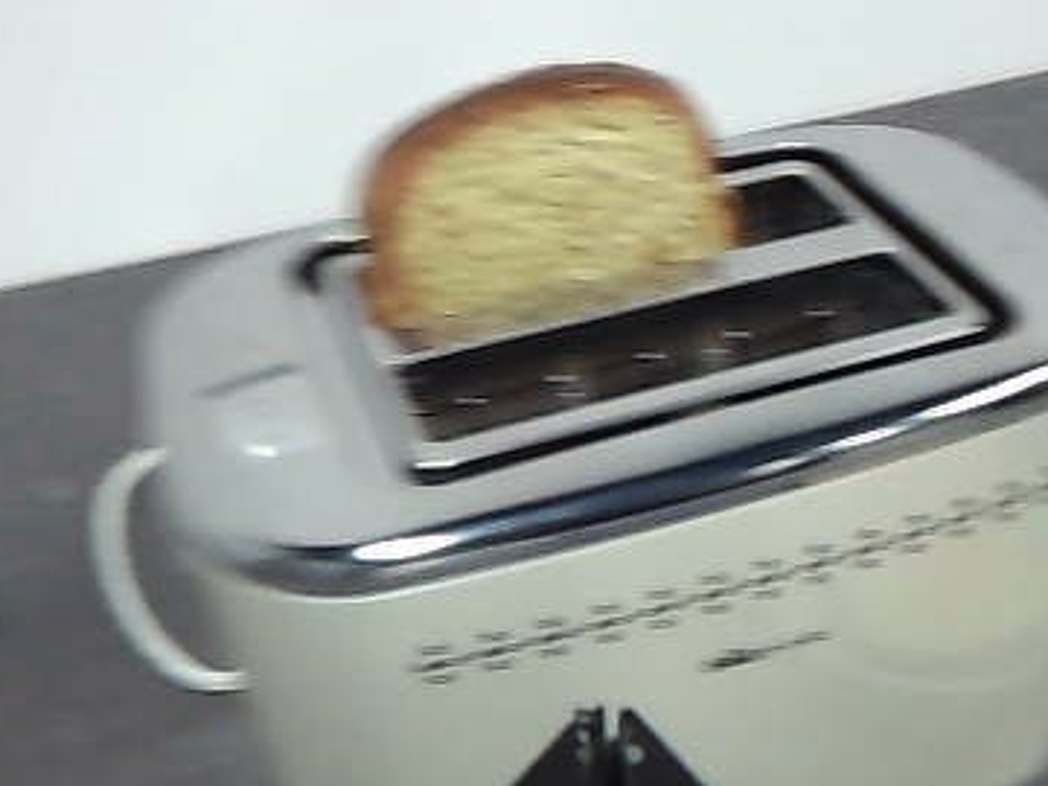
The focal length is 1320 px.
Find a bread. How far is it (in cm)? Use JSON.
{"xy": [563, 193], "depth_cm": 34.8}
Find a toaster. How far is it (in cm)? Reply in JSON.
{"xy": [781, 507], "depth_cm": 29.1}
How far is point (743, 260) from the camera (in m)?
0.357
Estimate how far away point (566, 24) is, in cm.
75.4
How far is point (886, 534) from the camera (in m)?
0.309
